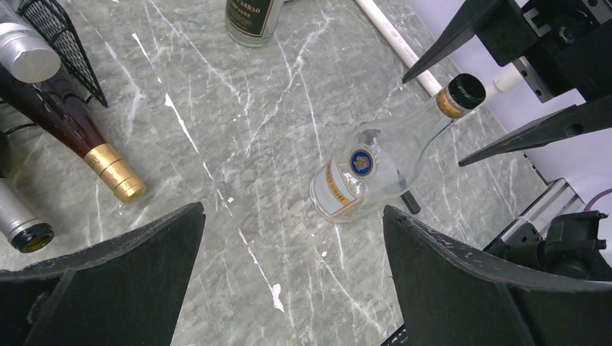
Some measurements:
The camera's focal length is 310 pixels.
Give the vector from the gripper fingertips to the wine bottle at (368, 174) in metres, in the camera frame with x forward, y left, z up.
(0.168, -0.070, 0.018)
